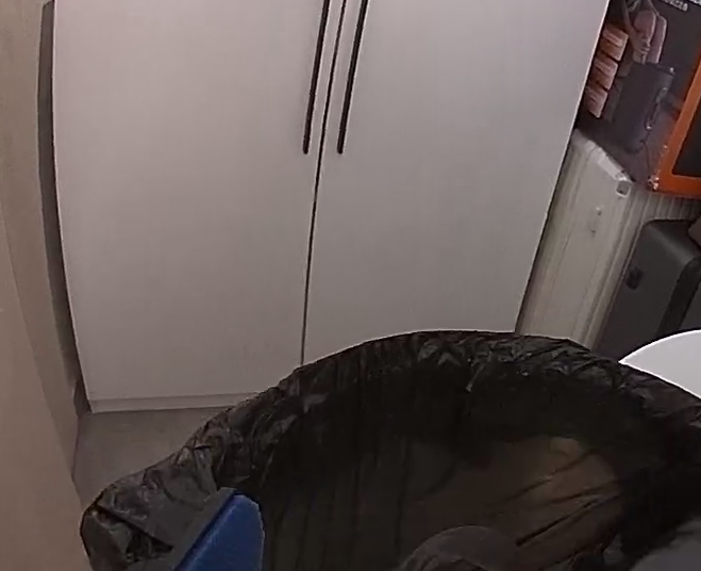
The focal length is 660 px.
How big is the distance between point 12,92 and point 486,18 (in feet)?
2.63

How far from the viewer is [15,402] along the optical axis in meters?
0.81

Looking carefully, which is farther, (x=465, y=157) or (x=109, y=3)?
(x=465, y=157)

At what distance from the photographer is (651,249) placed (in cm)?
111.3

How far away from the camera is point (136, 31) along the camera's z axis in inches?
39.56

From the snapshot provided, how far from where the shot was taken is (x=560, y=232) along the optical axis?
134.8 centimetres

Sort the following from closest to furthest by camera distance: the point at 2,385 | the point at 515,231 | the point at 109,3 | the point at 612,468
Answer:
the point at 612,468
the point at 2,385
the point at 109,3
the point at 515,231

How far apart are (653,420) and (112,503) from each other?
224mm

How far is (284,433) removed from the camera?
0.772ft

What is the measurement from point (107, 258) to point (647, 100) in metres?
1.05

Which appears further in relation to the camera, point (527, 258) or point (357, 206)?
point (527, 258)

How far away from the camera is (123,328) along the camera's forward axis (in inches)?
52.14

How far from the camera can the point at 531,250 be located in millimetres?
1398

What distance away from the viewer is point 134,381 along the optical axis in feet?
4.61

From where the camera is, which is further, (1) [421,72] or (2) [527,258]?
(2) [527,258]

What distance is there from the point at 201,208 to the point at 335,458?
1.00m

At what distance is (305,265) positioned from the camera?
1.32 m

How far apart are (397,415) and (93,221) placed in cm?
105.0

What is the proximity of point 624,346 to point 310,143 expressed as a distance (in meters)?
0.72

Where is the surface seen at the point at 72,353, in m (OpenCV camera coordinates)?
(-0.623, 0.138, 1.356)

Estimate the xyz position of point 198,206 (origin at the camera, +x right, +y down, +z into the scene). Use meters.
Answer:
(-0.290, -0.146, 1.205)

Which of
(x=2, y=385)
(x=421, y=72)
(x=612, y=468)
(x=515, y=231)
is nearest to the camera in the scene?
(x=612, y=468)

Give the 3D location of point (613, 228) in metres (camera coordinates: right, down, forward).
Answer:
(0.498, -0.113, 1.178)
